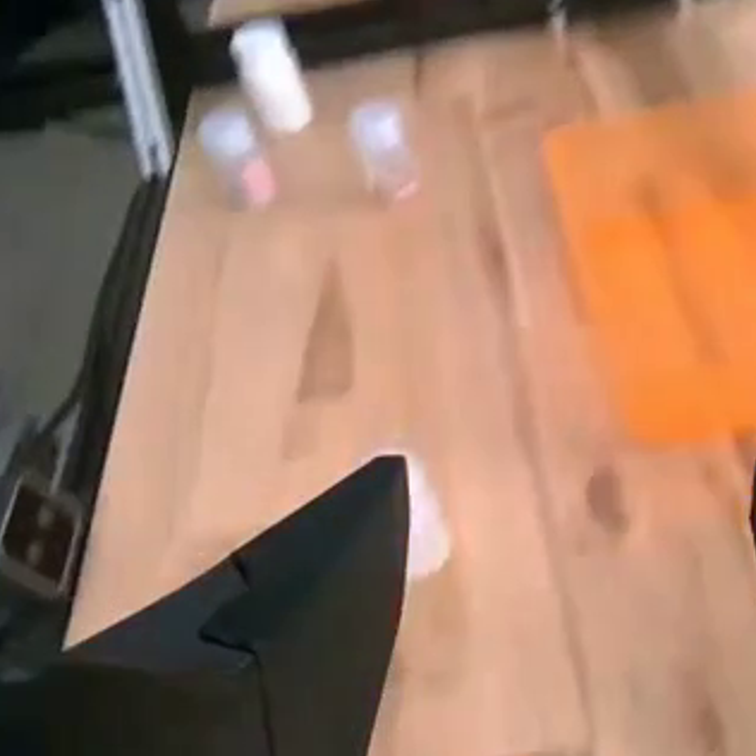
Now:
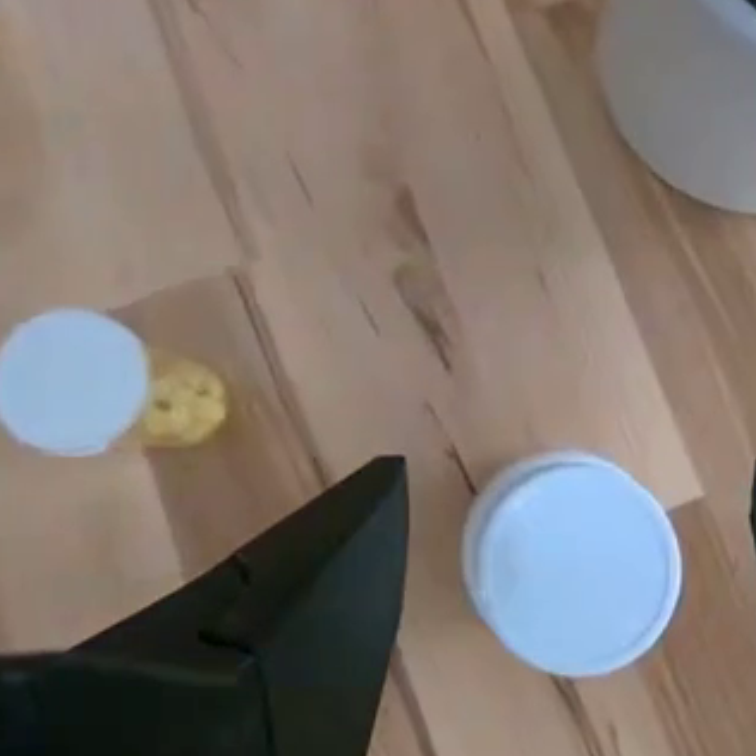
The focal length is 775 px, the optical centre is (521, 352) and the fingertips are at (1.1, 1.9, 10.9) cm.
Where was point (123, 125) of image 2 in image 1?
[522, 632]
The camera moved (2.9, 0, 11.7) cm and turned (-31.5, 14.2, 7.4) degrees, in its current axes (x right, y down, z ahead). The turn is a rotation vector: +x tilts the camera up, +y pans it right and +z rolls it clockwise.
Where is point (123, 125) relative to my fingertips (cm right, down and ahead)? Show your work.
In image 1: (522, 632)
Lens distortion: small
Corrected for the turn = (522, 632) rotated by (31.5, -14.2, -7.4) degrees = (334, 203)
Shift in x = 334 - 123 = 211 px
Pixels from centre = 334 - 521 = -187 px
Depth = (focal length · move right - pixels from centre · move ahead) / shift = (775 · 2.9 - (-187) · 11.7) / 211 = (2247.5 - (-2187.9)) / 211 = 4435.4 / 211 = 21.0 cm
Right of the camera = (x - centre x) · depth / focal length = (123 - 521) · 21.0 / 775 = -10.8 cm
Down from the camera = (y - centre y) · depth / focal length = (125 - 352) · 21.0 / 775 = -6.2 cm
From the fingertips = (right, down, depth) - fingertips = (-10.8, -6.2, 21.0) - (1.1, 1.9, 10.9) = (-11.9, -8.1, 10.1) cm
Between the fingers? no
